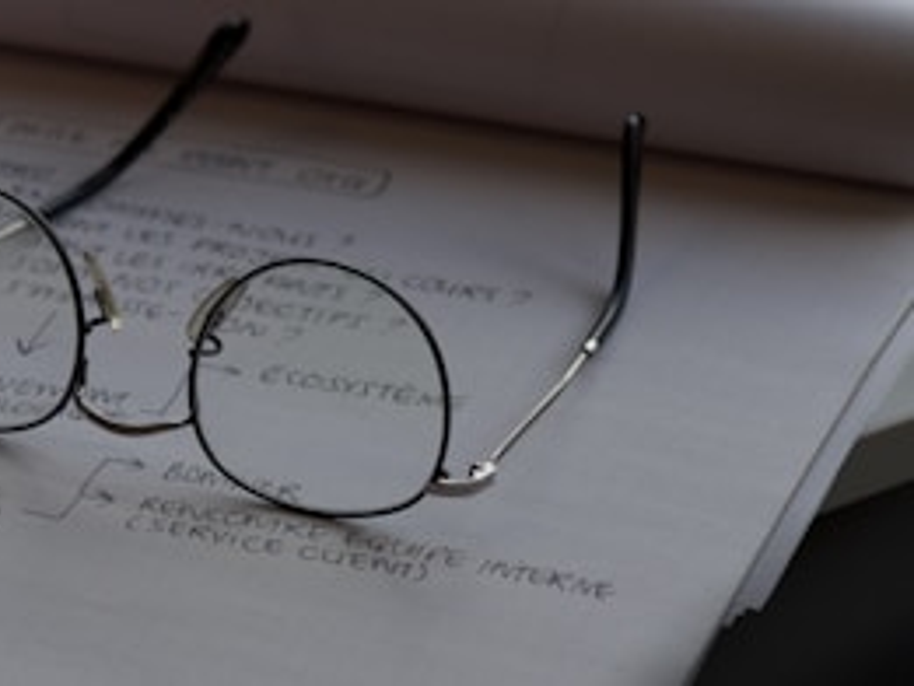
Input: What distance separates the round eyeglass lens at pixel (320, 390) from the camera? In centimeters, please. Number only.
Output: 92.7
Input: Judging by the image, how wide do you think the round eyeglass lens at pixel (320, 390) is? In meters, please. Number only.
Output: 0.053
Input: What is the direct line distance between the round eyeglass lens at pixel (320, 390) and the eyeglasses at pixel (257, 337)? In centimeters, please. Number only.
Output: 1.8
